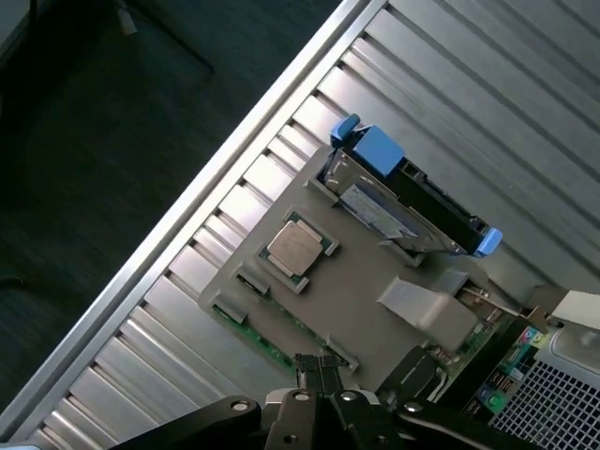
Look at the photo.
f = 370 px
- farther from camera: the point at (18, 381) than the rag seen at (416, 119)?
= Not in view.
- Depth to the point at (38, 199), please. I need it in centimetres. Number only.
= 121.1
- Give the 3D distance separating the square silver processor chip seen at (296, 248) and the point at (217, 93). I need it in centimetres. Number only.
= 103.4
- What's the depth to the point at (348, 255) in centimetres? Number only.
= 36.8
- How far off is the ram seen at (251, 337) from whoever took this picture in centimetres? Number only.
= 34.2
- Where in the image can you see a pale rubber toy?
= Not in the image.
